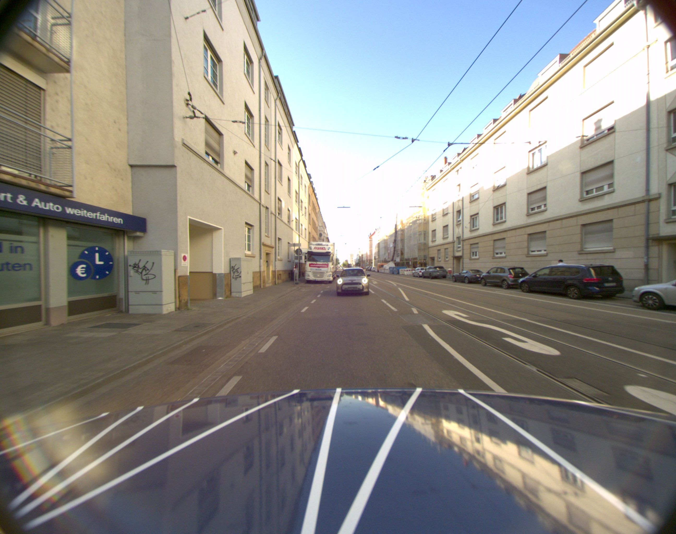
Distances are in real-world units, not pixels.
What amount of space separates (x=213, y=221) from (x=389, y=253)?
56.4 meters

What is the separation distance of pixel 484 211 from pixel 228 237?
24.7 meters

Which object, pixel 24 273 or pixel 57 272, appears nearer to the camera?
pixel 24 273

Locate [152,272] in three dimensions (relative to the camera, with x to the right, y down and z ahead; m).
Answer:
(-5.34, 0.08, 6.79)

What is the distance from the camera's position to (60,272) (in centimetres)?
555

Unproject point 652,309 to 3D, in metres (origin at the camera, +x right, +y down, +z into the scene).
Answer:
(11.13, 1.43, 8.44)

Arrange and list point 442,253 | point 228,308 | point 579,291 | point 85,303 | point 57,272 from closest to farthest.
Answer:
1. point 57,272
2. point 85,303
3. point 228,308
4. point 579,291
5. point 442,253

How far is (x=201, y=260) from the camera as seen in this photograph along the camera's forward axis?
10.3m

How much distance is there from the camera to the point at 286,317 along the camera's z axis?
7912 mm

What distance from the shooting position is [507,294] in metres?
13.2

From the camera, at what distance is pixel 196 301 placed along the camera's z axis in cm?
1034

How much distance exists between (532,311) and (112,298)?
13.3 meters

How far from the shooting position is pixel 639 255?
11.9 meters

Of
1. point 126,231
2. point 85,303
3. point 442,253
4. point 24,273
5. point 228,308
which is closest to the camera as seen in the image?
point 24,273

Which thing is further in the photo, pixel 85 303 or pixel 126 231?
pixel 126 231

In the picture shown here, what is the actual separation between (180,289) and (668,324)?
46.4 feet

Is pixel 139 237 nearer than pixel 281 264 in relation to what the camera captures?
Yes

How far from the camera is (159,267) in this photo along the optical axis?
682cm

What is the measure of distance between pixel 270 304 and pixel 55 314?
20.0 feet

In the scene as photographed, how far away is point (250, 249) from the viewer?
46.1 feet

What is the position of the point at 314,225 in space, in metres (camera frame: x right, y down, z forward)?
(-4.81, -8.41, 45.41)

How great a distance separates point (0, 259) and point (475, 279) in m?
24.0

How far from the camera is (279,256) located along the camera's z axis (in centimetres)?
2094
